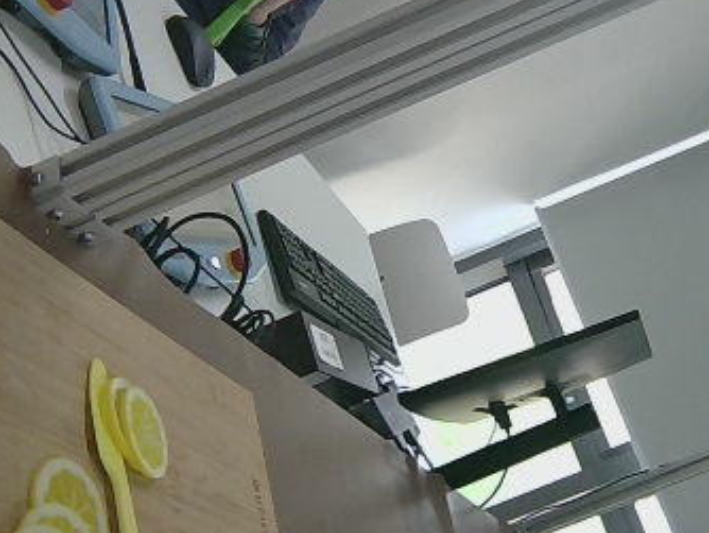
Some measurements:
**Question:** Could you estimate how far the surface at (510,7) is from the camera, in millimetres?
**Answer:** Depth: 583 millimetres.

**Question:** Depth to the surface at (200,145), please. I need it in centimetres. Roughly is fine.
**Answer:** That's 64 centimetres.

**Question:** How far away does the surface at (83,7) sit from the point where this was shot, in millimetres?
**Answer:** Close to 1074 millimetres.

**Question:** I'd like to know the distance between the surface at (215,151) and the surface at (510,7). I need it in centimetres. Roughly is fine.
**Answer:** 21 centimetres

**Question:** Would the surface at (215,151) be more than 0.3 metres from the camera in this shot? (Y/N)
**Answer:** Y.

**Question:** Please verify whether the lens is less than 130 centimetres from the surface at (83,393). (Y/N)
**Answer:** Y.

